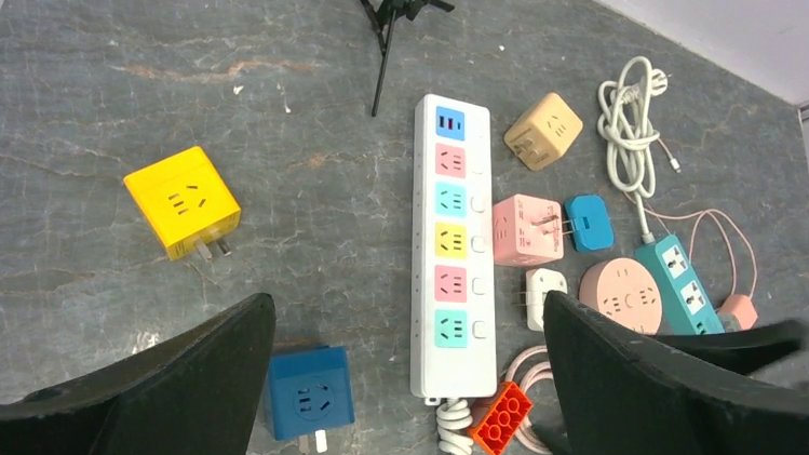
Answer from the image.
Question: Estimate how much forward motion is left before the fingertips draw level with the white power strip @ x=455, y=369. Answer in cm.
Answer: 10.0

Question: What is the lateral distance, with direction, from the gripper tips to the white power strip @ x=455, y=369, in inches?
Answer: 1.6 to the right

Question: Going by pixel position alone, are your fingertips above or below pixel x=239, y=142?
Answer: below

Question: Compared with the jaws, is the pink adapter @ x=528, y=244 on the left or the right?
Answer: right

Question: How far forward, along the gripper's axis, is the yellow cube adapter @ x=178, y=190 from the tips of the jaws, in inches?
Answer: 6.5

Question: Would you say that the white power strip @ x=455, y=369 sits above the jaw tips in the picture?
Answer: no

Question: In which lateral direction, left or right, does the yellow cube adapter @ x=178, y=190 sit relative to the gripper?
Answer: left

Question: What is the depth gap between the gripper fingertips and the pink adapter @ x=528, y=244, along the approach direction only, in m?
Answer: 0.203

